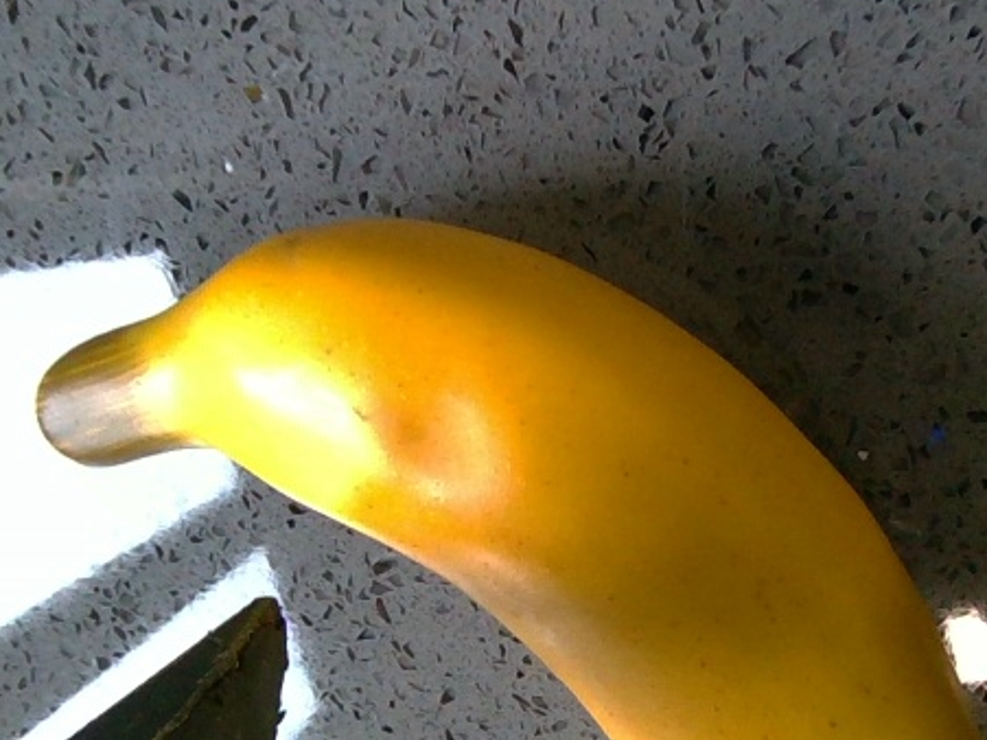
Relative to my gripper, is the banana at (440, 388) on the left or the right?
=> Left.
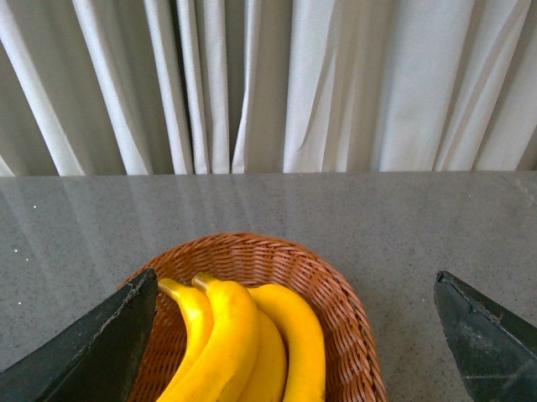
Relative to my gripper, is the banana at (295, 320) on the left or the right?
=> Right.
